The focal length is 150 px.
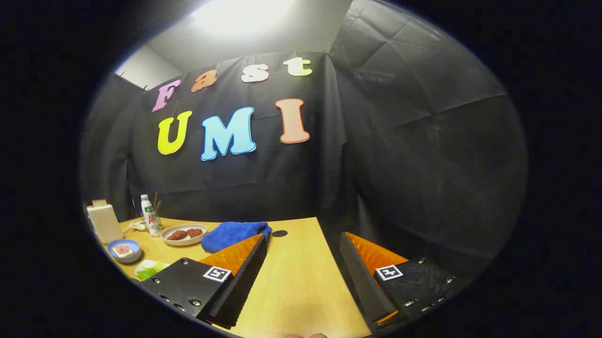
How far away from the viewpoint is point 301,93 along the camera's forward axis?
861 mm

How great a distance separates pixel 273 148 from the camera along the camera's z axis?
31.44 inches

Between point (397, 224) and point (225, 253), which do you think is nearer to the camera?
point (225, 253)

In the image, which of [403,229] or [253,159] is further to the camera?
[253,159]

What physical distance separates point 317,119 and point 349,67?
49.9cm

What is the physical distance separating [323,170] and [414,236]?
2.032 ft

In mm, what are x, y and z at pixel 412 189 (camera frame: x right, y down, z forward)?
(395, 82, 450)

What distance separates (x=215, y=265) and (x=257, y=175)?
733 millimetres

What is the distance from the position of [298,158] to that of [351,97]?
534 mm

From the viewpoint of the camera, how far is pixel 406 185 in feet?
1.58

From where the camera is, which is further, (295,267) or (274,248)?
(274,248)

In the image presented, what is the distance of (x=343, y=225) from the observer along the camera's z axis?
0.85 meters

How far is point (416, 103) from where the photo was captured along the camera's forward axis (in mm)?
391

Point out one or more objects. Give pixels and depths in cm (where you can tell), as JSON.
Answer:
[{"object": "bare wooden table", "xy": [301, 281], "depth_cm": 21.9}, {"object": "bread slice", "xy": [99, 203]}, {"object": "cream toaster", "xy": [104, 222]}]

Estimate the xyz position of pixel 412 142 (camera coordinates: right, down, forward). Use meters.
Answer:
(0.397, -0.120, 0.447)

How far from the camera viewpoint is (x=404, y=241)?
459 mm

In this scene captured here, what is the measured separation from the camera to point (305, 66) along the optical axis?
2.910ft

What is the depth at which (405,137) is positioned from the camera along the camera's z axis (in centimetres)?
47.7
